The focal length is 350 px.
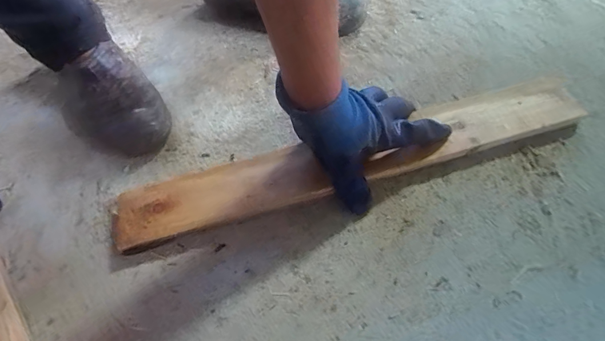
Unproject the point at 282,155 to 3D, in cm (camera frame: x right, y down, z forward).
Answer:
(-2.1, -1.7, 38.5)

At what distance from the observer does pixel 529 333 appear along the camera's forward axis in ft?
0.99

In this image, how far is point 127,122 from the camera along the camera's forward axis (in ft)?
1.30

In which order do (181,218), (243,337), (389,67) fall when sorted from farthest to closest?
(389,67) > (181,218) > (243,337)

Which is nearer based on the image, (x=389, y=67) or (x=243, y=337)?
(x=243, y=337)

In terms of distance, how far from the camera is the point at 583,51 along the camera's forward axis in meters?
0.45

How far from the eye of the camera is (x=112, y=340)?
1.027 feet

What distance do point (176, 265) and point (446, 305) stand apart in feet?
0.83

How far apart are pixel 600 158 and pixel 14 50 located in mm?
745

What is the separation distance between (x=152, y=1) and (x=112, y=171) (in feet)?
0.96

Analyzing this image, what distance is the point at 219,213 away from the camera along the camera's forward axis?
348 millimetres

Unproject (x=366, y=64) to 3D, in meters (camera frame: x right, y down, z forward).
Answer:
(0.083, -0.137, 0.456)

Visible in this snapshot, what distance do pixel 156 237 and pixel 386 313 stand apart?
22.5 centimetres

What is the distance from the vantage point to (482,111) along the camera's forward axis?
39.1cm

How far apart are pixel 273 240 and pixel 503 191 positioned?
0.24m

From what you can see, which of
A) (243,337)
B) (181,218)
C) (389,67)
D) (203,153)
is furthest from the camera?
(389,67)

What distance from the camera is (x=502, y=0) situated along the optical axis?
50.1 centimetres

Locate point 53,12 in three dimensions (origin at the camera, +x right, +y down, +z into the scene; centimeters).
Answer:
(-25.2, -16.0, 35.8)

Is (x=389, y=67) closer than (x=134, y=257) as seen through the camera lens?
No

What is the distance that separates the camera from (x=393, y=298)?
320 mm

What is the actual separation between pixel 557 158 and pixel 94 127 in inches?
20.22

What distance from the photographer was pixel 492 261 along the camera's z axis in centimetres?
33.4
